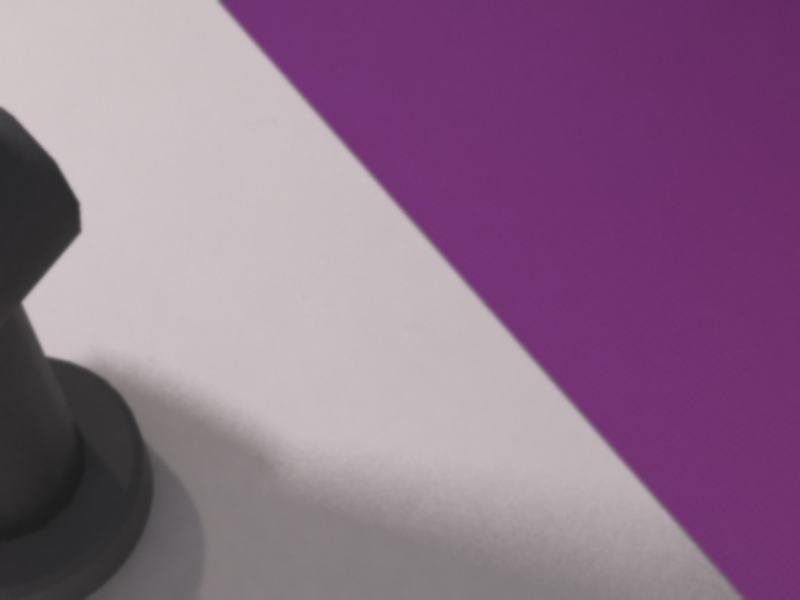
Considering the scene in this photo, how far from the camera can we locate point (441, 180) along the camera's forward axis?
6.247 ft

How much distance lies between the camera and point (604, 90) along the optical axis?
1.995 m

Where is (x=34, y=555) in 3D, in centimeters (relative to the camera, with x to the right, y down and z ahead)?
(-15.4, 10.7, 55.9)

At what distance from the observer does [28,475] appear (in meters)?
0.530

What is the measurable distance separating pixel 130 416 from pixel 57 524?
0.058 meters

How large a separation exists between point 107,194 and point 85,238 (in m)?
0.030

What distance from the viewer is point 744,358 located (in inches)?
68.69

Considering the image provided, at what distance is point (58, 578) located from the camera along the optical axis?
55.6 cm

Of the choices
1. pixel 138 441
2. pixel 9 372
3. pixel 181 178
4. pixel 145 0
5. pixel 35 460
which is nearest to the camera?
pixel 9 372

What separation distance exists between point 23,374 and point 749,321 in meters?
1.419

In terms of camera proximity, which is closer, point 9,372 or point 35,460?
point 9,372

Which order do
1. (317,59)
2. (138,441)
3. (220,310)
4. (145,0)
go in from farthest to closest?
1. (317,59)
2. (145,0)
3. (220,310)
4. (138,441)

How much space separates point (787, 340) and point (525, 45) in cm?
61.8

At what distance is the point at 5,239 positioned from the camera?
42.7cm

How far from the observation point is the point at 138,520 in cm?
58.6

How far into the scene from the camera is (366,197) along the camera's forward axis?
703 millimetres

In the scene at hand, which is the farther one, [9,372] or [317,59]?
[317,59]

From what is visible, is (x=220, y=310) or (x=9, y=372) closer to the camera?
(x=9, y=372)

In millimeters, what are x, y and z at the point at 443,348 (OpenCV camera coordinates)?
(21, 24, 653)

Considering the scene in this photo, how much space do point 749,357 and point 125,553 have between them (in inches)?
51.09

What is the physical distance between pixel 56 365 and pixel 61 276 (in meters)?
0.082

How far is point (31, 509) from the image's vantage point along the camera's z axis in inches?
21.58

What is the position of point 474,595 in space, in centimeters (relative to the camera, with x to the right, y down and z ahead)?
(3.3, 13.0, 58.5)
